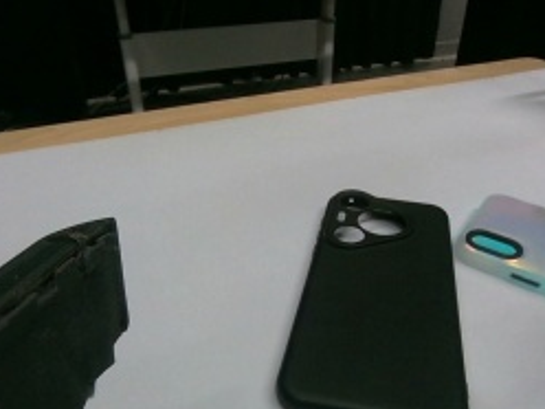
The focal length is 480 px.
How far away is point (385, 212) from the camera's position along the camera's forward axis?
29.5cm

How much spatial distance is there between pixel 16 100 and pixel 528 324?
1.868 meters

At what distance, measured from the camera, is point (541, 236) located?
0.288 meters

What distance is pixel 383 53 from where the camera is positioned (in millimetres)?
2590

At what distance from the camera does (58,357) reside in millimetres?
68

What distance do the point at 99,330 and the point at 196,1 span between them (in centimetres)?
195.2

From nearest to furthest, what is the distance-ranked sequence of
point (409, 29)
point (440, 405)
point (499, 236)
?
point (440, 405) → point (499, 236) → point (409, 29)

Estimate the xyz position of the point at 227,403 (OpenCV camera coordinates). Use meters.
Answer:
(-0.018, 0.082, 0.195)

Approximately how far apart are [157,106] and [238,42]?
50.9 centimetres

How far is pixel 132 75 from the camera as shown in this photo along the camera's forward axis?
1670 mm

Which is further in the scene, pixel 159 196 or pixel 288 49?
pixel 288 49

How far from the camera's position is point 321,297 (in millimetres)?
231

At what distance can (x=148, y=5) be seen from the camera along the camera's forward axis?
179.4cm

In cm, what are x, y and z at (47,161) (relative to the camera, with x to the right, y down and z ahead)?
(-16.9, -3.2, 37.6)

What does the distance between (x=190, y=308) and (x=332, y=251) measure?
0.268 feet

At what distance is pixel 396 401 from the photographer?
18.1cm

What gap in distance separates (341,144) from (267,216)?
0.127 m

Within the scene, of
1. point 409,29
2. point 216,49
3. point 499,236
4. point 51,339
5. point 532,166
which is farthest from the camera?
point 409,29

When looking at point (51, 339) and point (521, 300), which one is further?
point (521, 300)

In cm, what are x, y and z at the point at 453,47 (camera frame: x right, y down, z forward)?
(107.0, -92.5, 276.1)

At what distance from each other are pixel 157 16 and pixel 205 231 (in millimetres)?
1721

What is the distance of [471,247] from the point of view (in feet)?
0.901

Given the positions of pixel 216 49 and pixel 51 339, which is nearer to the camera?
pixel 51 339
